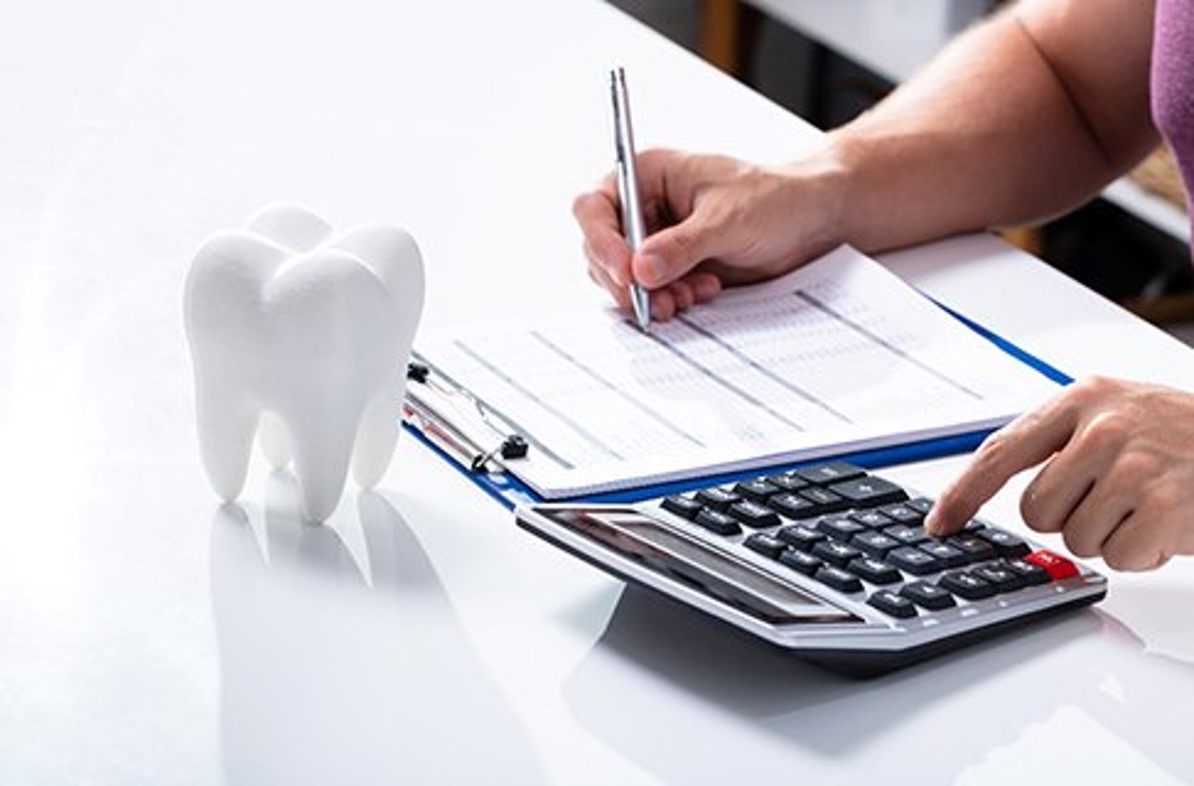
[INFO] farther from lens, the silver pen located at 630,190 or the calculator located at 826,566: the silver pen
[INFO] depth at the blue clipboard located at 866,460: 1.53 metres
[INFO] the silver pen located at 630,190 grasp width: 0.01 metres
[INFO] the paper document located at 735,381 vs the calculator located at 826,566 bigger: the paper document
[INFO] range to the clipboard located at 507,445: 1.50 metres
[INFO] depth of the paper document located at 735,381: 1.59 metres
[INFO] approx. length of the silver pen located at 630,190: 0.13 metres
[INFO] distance the blue clipboard located at 866,460 to the calculator located at 826,566: 0.16 metres
